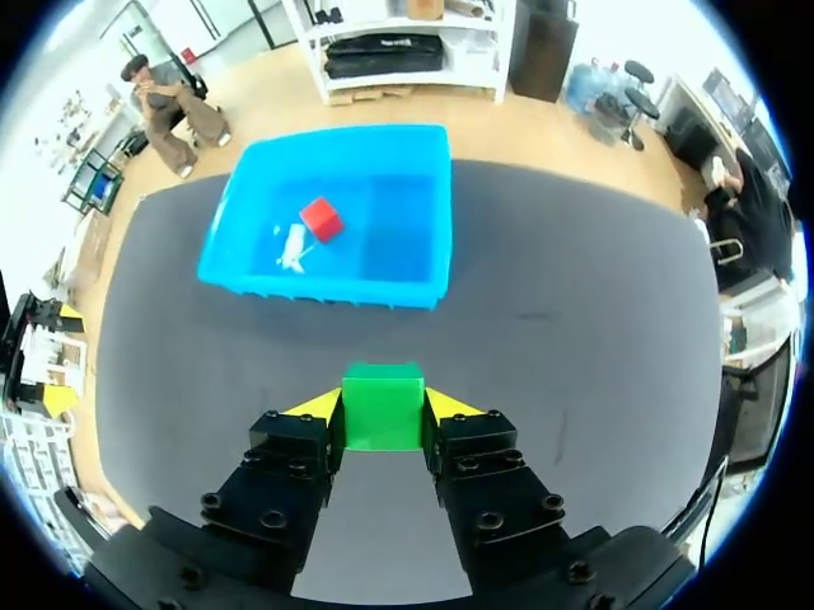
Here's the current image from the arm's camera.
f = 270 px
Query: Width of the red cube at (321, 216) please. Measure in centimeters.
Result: Around 2.9 centimeters.
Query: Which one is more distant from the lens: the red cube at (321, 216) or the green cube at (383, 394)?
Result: The red cube.
